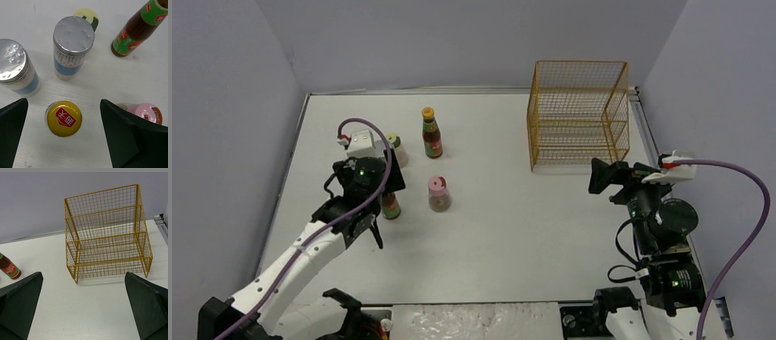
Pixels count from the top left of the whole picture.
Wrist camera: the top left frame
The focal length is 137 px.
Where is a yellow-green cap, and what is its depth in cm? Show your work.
Pixel: (86, 16)
Opposite edges: (78, 9), (97, 24)
Span in the image = √((97 - 78)² + (24 - 9)²) = 24 px
Real span ≈ 4.4 cm
Distance from the camera = focal length × real span / span in the image = 137 × 4.4 / 24 = 25.1 cm
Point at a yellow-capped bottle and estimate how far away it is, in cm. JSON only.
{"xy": [63, 118], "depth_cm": 12.0}
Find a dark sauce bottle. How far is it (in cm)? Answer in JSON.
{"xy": [133, 35], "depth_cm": 26.2}
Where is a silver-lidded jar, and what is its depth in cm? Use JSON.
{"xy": [3, 61], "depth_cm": 16.6}
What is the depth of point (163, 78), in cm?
34.7
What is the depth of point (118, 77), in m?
0.337
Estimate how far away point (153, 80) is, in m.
0.343
